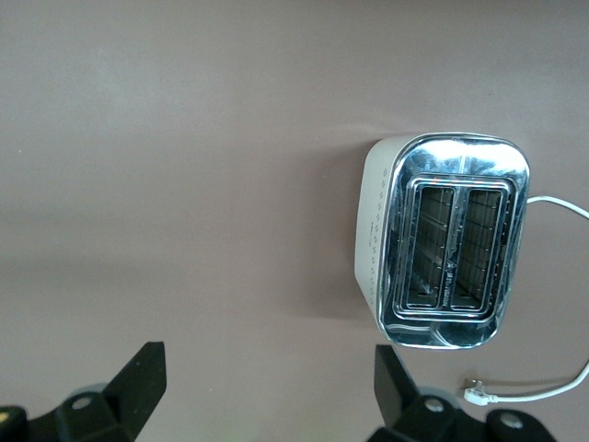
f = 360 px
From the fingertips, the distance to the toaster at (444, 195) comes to 30.3 cm.
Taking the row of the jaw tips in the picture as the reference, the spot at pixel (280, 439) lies below it.
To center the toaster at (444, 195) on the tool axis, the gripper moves 17.7 cm to the right and 6.2 cm up.
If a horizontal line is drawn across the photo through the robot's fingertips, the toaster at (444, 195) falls above it.
